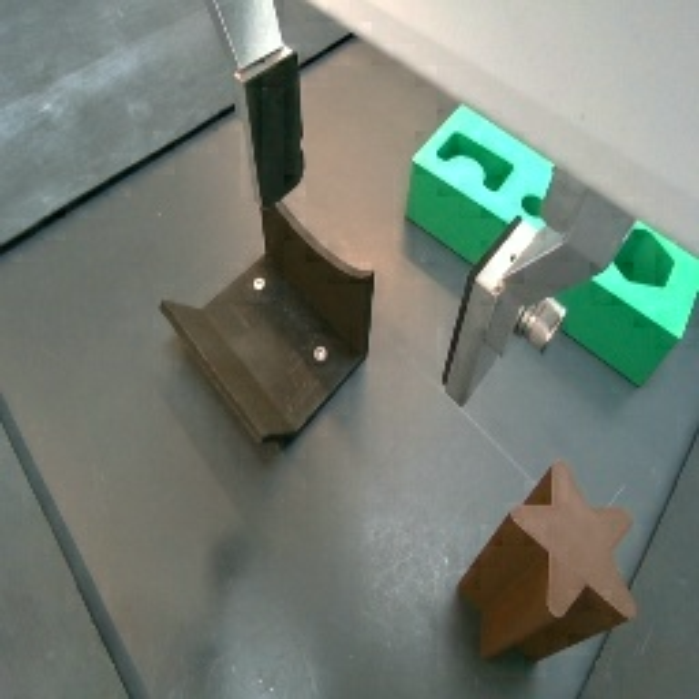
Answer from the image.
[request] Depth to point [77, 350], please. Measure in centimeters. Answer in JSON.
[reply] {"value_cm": 34.3}
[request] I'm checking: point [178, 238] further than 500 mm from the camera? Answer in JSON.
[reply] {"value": false}
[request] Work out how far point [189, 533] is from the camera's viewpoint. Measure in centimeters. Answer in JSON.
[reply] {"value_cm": 28.1}
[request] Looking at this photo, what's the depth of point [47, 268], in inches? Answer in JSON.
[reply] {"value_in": 15.0}
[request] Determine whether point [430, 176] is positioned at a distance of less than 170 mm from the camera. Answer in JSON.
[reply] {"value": false}
